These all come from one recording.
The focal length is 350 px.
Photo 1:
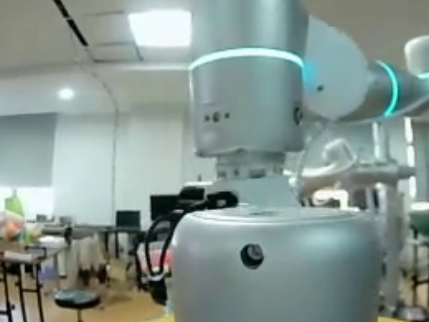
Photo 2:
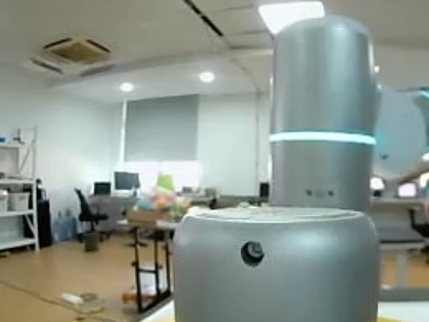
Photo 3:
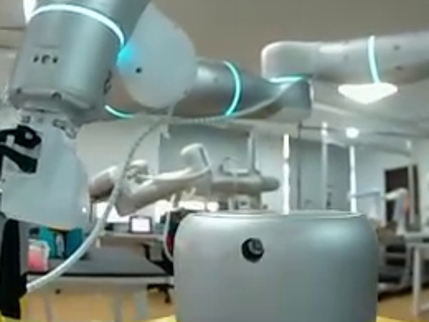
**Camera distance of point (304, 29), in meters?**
2.91 meters.

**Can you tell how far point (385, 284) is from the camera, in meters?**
3.74 meters.

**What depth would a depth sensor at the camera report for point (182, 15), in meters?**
2.86 meters.

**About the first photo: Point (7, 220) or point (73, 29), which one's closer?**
Point (7, 220).

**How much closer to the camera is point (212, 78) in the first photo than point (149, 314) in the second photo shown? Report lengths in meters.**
0.38 meters.

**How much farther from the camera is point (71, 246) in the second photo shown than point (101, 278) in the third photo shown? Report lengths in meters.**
3.54 meters.

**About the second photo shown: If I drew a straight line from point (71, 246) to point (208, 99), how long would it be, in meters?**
3.10 meters.

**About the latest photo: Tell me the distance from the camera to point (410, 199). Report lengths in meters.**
4.70 meters.

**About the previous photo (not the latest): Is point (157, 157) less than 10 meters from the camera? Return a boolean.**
True

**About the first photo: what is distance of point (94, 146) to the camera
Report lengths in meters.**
4.83 meters.

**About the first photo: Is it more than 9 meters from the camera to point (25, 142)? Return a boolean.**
False

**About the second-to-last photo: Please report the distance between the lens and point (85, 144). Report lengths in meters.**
5.82 meters.

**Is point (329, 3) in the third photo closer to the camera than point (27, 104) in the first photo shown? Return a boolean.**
True

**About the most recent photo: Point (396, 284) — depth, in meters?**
3.76 meters.

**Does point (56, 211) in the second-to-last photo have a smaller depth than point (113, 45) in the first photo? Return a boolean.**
False

